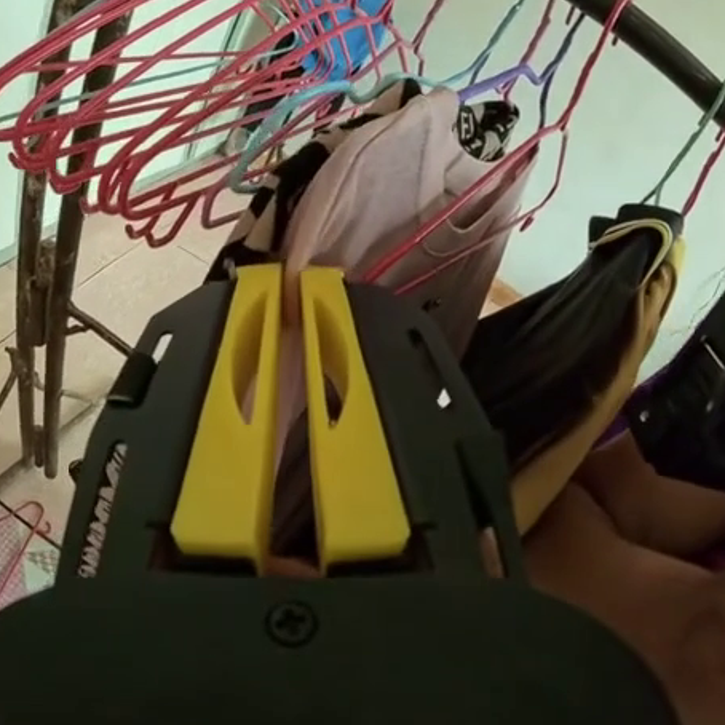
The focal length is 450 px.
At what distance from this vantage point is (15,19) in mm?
964

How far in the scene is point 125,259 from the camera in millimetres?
2066

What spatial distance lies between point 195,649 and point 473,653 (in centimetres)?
3.4

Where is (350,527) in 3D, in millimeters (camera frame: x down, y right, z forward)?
(26, -1, 70)

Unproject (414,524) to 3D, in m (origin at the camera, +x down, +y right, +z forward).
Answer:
(0.026, 0.009, 0.071)

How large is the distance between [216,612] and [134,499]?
0.03m

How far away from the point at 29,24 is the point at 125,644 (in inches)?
78.41

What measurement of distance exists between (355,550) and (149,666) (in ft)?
0.11

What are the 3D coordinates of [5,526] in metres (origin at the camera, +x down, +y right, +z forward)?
(0.615, -1.168, 1.183)

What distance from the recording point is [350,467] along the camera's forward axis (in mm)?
78

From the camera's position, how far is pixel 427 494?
74mm

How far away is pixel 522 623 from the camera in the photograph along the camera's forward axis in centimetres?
5.6

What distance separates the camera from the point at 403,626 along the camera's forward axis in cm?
5.4

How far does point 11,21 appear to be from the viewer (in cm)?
95.8

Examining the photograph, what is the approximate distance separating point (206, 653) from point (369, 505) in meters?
0.03

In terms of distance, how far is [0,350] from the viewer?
148.1 centimetres

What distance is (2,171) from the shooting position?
4.493 feet

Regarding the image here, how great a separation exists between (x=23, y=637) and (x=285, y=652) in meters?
0.03
